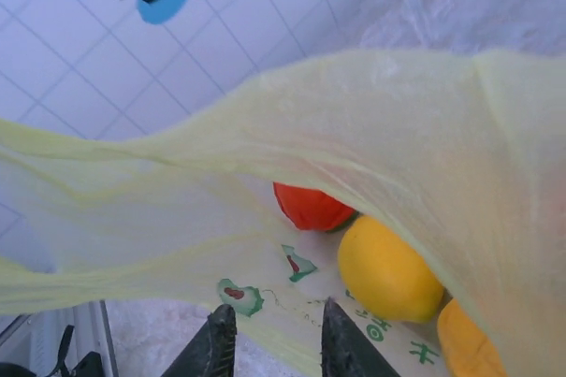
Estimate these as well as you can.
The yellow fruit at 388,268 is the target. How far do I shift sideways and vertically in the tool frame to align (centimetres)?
Go 7.2 centimetres right and 7.4 centimetres down.

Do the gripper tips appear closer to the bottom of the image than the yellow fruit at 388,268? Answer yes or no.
Yes.

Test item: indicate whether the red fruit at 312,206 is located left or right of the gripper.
Hmm, right.

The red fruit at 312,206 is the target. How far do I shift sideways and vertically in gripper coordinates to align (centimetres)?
It's 3.3 centimetres right and 8.2 centimetres down in the gripper's frame.

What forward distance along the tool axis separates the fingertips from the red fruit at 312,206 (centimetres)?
Roughly 21.4 centimetres ahead of the tips.

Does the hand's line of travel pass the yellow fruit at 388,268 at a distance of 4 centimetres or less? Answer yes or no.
no

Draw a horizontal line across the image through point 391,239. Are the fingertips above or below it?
The fingertips appear below point 391,239 in the image.

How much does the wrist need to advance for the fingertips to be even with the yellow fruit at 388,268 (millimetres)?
119 millimetres from the fingertips.

